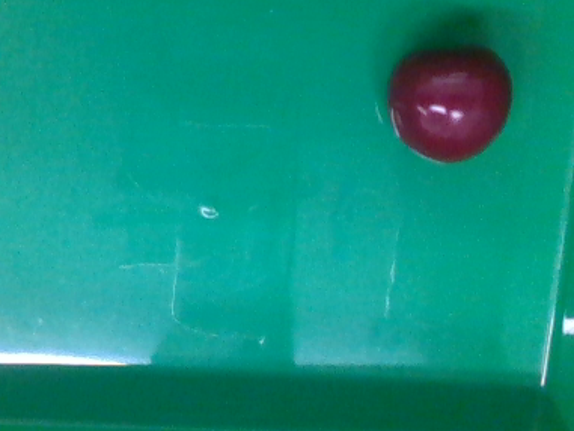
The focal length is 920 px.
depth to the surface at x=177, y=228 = 43.4 centimetres
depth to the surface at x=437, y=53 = 39.5 centimetres
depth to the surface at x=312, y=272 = 44.4 centimetres
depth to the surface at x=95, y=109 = 41.8 centimetres
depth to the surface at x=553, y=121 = 43.7 centimetres
